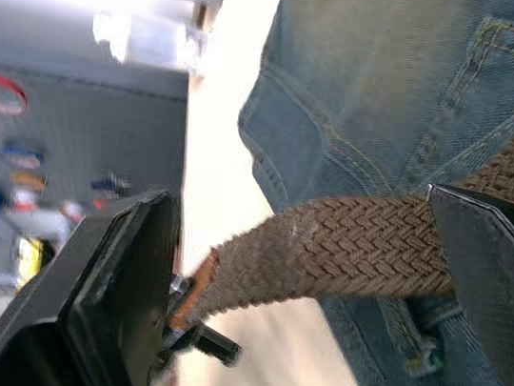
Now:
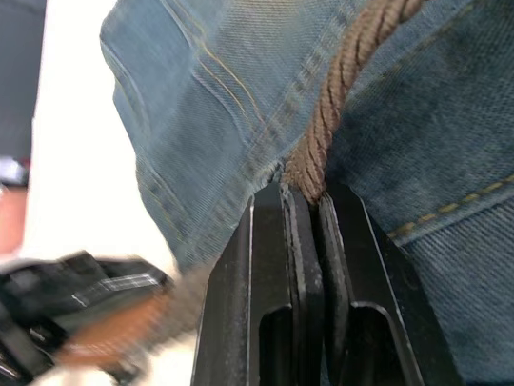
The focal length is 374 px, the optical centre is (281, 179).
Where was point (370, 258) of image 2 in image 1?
on the gripper
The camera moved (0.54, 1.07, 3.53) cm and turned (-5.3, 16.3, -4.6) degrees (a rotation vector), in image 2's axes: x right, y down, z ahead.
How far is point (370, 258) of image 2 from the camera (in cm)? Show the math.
Match in image 1: it moves with the camera, so can't triangulate
Estimated depth ≈ 6.3 cm
